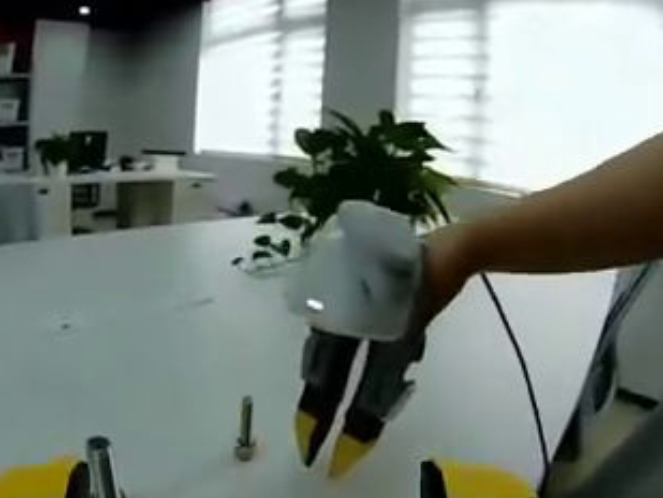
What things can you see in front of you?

I can see a table with metal bolts, a person's arm with a hand-held gripper, a leafy plant, bright windows with blinds, and a desk and shelves in the background.

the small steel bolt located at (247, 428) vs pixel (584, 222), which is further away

the small steel bolt located at (247, 428)

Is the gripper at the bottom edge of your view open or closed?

It is open, with its two jaws spread wide apart.

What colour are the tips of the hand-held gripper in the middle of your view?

The tips are yellow and black.

